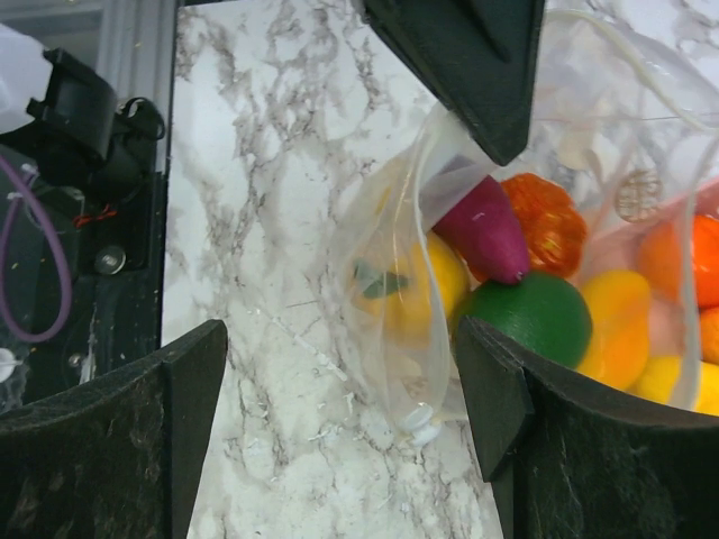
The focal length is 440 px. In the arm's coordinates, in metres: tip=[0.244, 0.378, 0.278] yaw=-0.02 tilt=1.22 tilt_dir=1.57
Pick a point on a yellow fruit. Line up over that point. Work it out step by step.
Yellow fruit: at (618, 297)
Where the gripper would land: (362, 387)
Gap right in the image ≈ 0.210 m
Gap up in the image ≈ 0.063 m
Image right, in the arm's axes = (cos(yaw), sin(yaw)) = (cos(-0.02), sin(-0.02)) = (1.000, -0.020)
Image up, in the arm's axes = (-sin(yaw), cos(yaw)) = (0.020, 1.000)
Move = gap right × image right + gap up × image up = 0.210 × (1.000, -0.020) + 0.063 × (0.020, 1.000) = (0.211, 0.059) m
Target = tip + move = (0.244, 0.378) + (0.211, 0.059) = (0.455, 0.437) m
Length of the move = √(0.211² + 0.059²) = 0.219 m
Lined up before the move (within 0.02 m)? 0.219 ≥ 0.02, so no
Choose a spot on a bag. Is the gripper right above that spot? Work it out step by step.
Bag: at (622, 135)
Where the gripper would land: (362, 387)
Gap right in the image ≈ 0.276 m
Gap up in the image ≈ 0.251 m
Image right, in the arm's axes = (cos(yaw), sin(yaw)) = (cos(-0.02), sin(-0.02)) = (1.000, -0.020)
Image up, in the arm's axes = (-sin(yaw), cos(yaw)) = (0.020, 1.000)
Move = gap right × image right + gap up × image up = 0.276 × (1.000, -0.020) + 0.251 × (0.020, 1.000) = (0.281, 0.245) m
Target = tip + move = (0.244, 0.378) + (0.281, 0.245) = (0.525, 0.623) m
Length of the move = √(0.281² + 0.245²) = 0.373 m
Lined up (within 0.02 m)? 0.373 ≥ 0.02, so no
